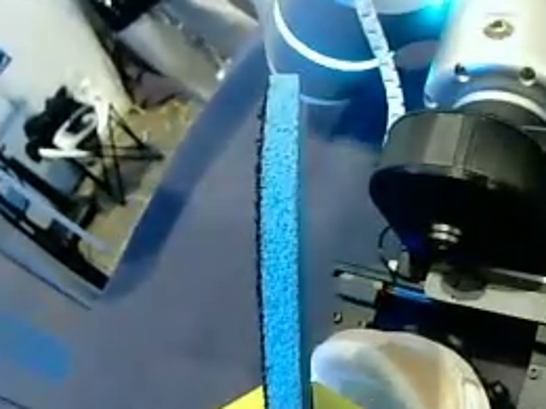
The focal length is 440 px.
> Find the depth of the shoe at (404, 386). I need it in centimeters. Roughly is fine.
11
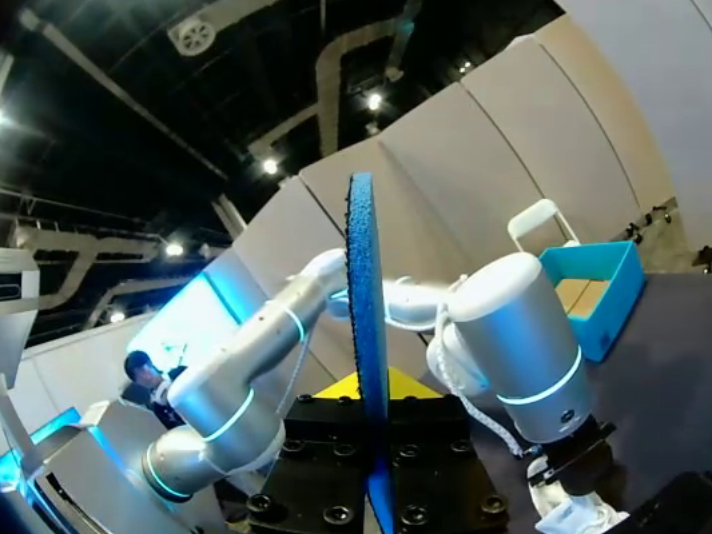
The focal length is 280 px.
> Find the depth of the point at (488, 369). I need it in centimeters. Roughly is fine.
21
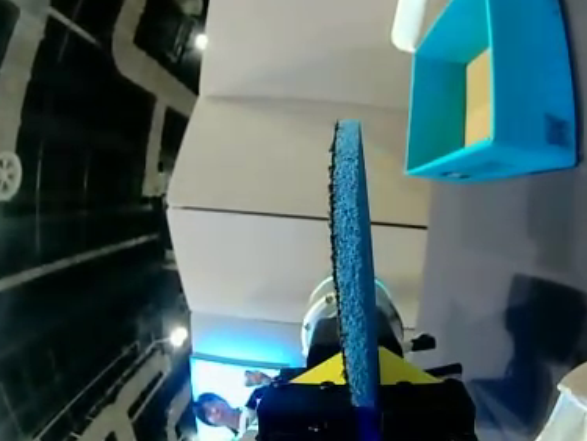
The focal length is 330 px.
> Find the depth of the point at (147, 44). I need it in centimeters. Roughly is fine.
444
